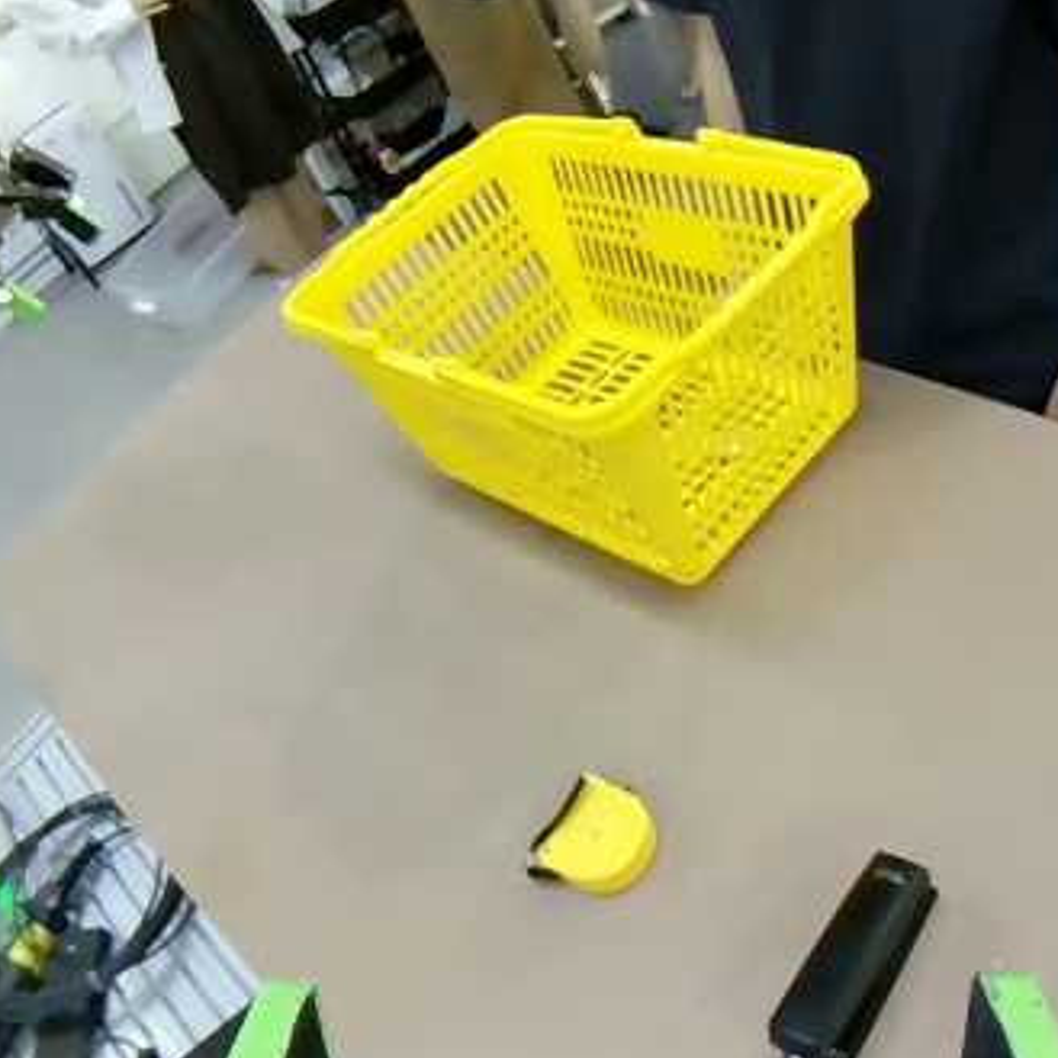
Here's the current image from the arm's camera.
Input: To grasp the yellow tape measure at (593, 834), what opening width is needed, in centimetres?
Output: 6.3 centimetres.
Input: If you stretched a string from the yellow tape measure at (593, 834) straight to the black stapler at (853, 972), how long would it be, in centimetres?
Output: 17.2 centimetres.
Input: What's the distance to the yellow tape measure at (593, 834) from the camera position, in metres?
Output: 0.624 metres.
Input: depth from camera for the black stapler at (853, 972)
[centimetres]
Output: 51.3 centimetres.
